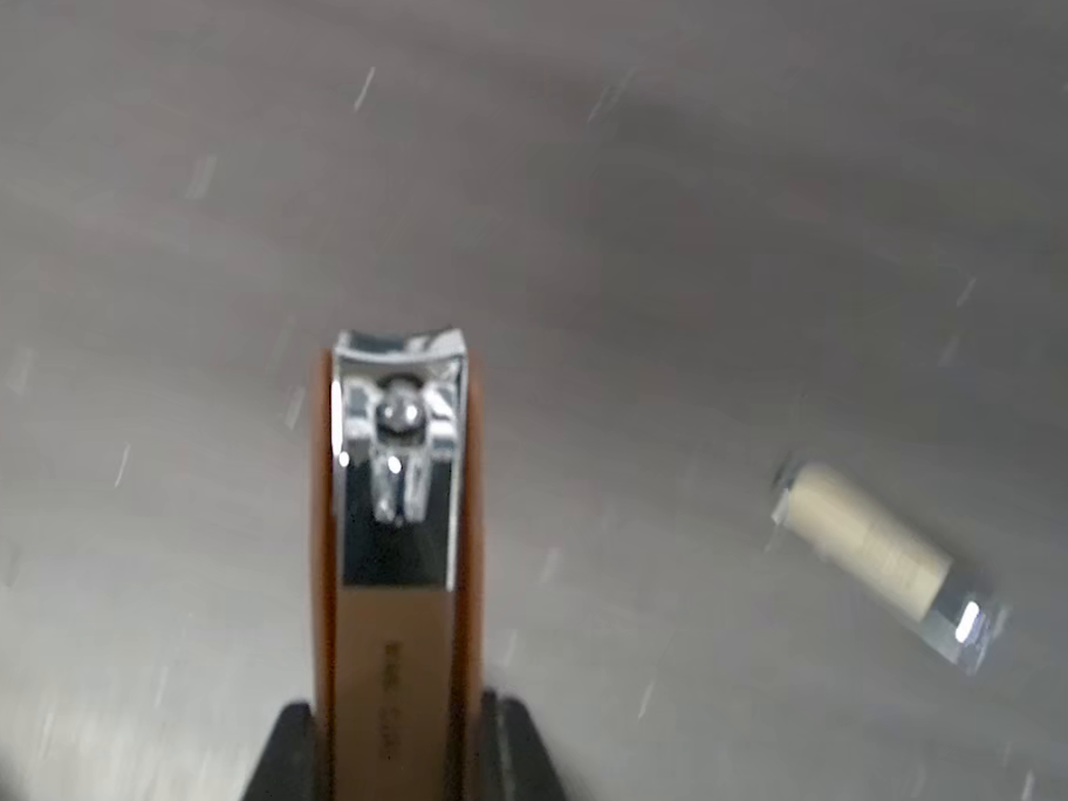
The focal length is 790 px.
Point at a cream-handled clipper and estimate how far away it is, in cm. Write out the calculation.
Location: (829, 508)
Endpoints: (781, 473), (990, 640)
Size in pixels = sqrt((990 - 781)**2 + (640 - 473)**2) = 268 px
Physical size ~ 5.8 cm
Distance = focal length * physical size / size in pixels = 790 * 5.8 / 268 = 17.1 cm
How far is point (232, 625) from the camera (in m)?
0.177
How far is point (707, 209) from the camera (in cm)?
18.6
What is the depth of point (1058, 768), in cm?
18.4
